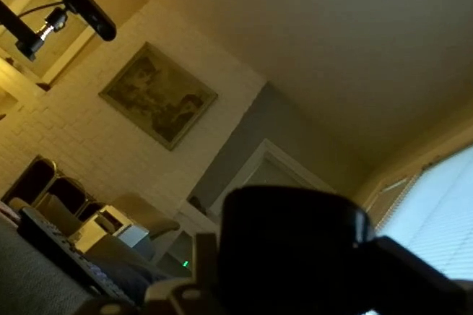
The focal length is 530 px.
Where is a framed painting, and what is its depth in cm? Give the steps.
Position in the image: (153, 91)
Opposite edges: (124, 66), (193, 123)
Size in pixels = √((193 - 124)² + (123 - 66)²) = 89 px
Real size ≈ 68.8 cm
Distance from the camera = focal length · real size / size in pixels = 530 · 68.8 / 89 = 409.7 cm
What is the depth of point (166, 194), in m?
3.93
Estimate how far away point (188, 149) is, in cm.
396.5
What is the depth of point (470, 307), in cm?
11.8
